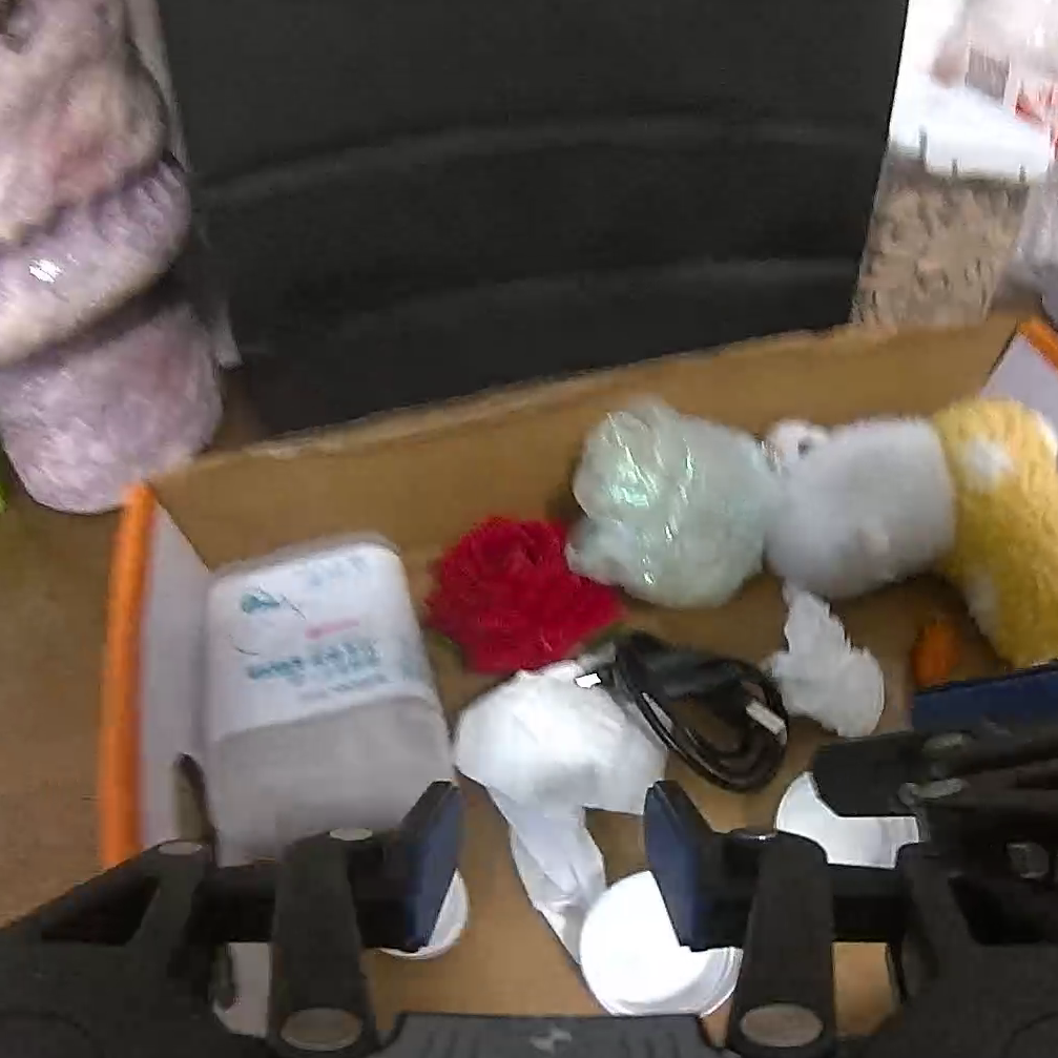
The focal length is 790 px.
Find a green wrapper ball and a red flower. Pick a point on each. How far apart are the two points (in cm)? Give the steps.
Green wrapper ball: pixel (666, 519), depth ≈ 22.2 cm
Red flower: pixel (515, 601), depth ≈ 23.2 cm
Offset in the image plane ≈ 4.9 cm
Depth offset = 23.2 - 22.2 = 1.0 cm
Total distance = sqrt(offset in the image plane^2 + depth offset^2) = sqrt(4.9^2 + 1.0^2) = 5.0 cm
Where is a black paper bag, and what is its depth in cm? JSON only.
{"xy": [530, 135], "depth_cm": 23.0}
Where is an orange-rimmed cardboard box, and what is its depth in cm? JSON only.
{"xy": [125, 639], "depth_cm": 17.4}
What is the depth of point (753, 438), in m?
0.254
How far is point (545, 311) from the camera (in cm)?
28.8
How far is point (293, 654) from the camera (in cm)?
20.5
